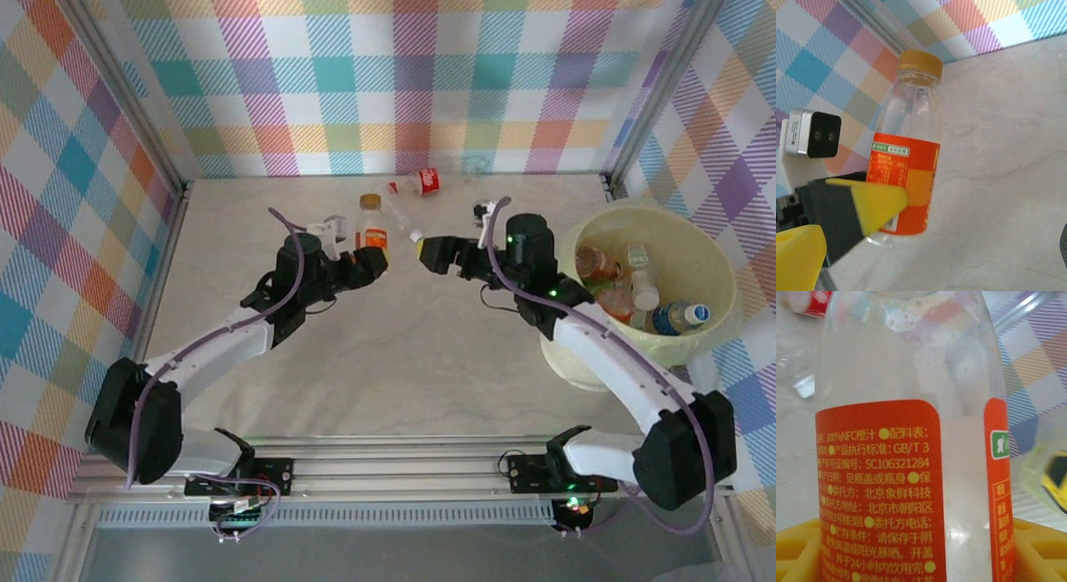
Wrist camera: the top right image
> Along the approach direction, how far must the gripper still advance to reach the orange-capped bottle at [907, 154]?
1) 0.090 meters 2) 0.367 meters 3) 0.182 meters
1
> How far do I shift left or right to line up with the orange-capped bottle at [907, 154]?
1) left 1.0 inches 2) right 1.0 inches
1
